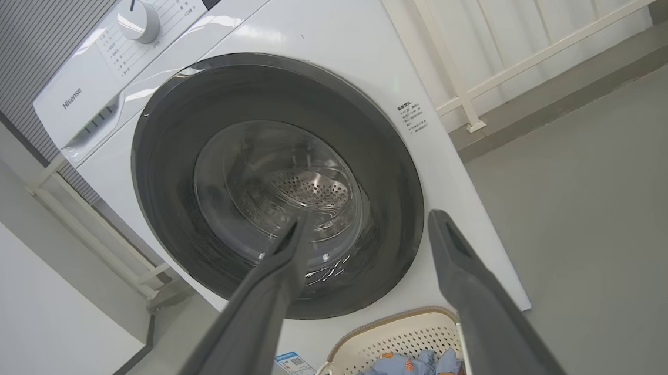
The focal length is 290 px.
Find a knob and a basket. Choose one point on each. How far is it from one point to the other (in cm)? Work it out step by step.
Knob: at (136, 18), depth ≈ 37.6 cm
Basket: at (421, 329), depth ≈ 56.6 cm
Difference across the image ≈ 65.5 cm
Depth difference = 56.6 - 37.6 = 19.0 cm
Straight-line distance = sqrt(difference across the image^2 + depth difference^2) = sqrt(65.5^2 + 19.0^2) = 68.2 cm
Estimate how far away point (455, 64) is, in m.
1.176
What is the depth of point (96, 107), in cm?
43.7
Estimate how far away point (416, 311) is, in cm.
56.0
